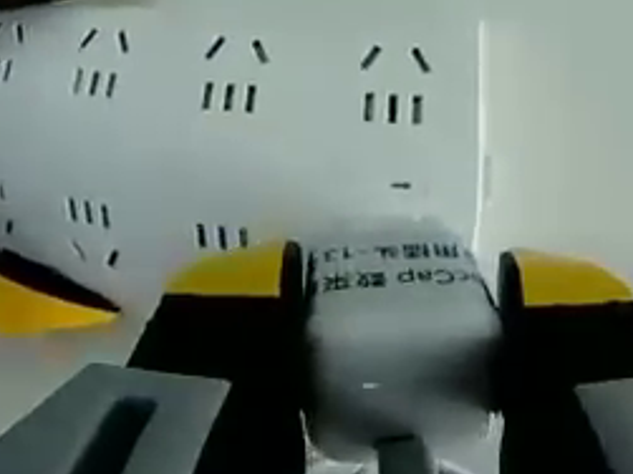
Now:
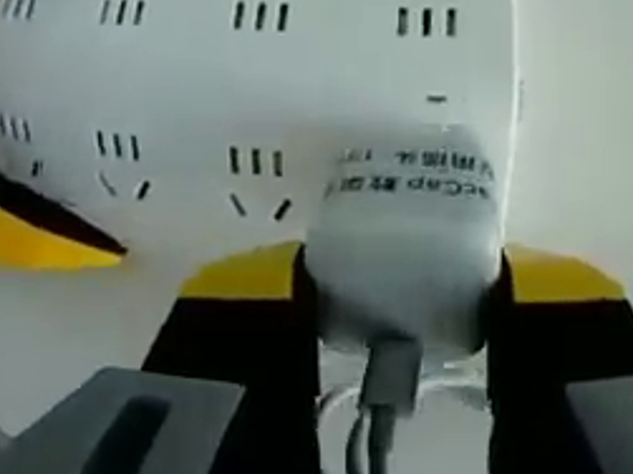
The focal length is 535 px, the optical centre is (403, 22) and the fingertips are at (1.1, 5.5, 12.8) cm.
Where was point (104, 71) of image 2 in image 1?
[78, 138]
